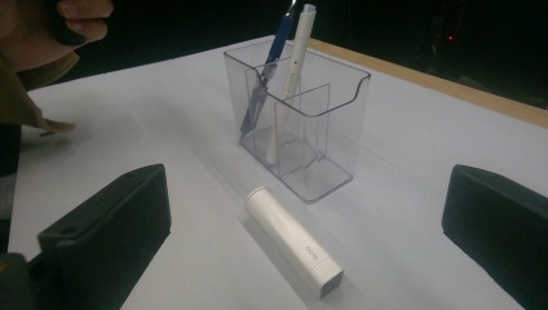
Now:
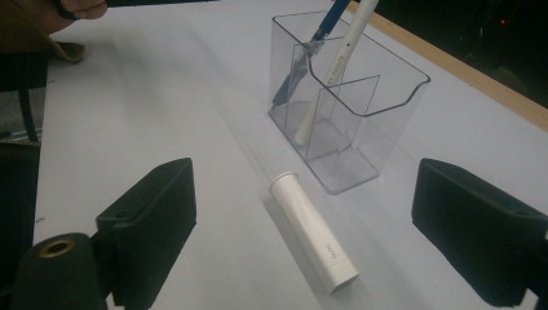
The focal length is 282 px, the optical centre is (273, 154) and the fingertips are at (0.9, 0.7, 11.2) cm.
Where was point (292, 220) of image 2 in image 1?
[270, 231]
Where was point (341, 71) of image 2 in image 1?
[294, 87]
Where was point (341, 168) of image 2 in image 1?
[314, 177]
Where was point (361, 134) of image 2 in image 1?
[325, 142]
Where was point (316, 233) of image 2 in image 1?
[294, 238]
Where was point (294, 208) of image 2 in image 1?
[270, 219]
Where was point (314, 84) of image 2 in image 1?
[270, 101]
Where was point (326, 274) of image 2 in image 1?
[310, 276]
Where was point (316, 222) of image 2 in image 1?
[293, 229]
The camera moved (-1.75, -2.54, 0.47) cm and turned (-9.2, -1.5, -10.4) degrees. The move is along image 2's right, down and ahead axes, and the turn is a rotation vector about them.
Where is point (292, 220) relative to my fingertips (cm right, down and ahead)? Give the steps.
In image 1: (270, 231)
Lens distortion: small
Corrected for the turn = (270, 231) rotated by (9.2, 1.5, 10.4) degrees = (268, 183)
Shift in y = 183 - 220 = -37 px
Pixels from centre = 183 - 154 = 29 px
Depth = (focal length * move down - pixels from centre * move ahead) / shift = (282 * (-2.54) - 29 * 0.47) / (-37) = (-716.28 - 13.63) / (-37) = -729.91 / (-37) = 19.7 cm
Right of the camera = (x - centre x) * depth / focal length = (292 - 273) * 19.7 / 282 = 1.3 cm
Down from the camera = (y - centre y) * depth / focal length = (220 - 154) * 19.7 / 282 = 4.6 cm
Offset = (right, down, depth) - fingertips = (1.3, 4.6, 19.7) - (0.9, 0.7, 11.2) = (0.4, 3.9, 8.5) cm
Is that point where the fingertips would close? no
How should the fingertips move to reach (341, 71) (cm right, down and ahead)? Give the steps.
In image 1: (294, 87)
Lens distortion: small
Corrected for the turn = (294, 87) rotated by (9.2, 1.5, 10.4) degrees = (319, 43)
Shift in y = 43 - 71 = -28 px
Pixels from centre = 43 - 154 = -111 px
Depth = (focal length * move down - pixels from centre * move ahead) / shift = (282 * (-2.54) - (-111) * 0.47) / (-28) = (-716.28 - (-52.17)) / (-28) = -664.11 / (-28) = 23.7 cm
Right of the camera = (x - centre x) * depth / focal length = (341 - 273) * 23.7 / 282 = 5.7 cm
Down from the camera = (y - centre y) * depth / focal length = (71 - 154) * 23.7 / 282 = -7.0 cm
Offset = (right, down, depth) - fingertips = (5.7, -7.0, 23.7) - (0.9, 0.7, 11.2) = (4.8, -7.7, 12.5) cm
Is that point where the fingertips would close? no
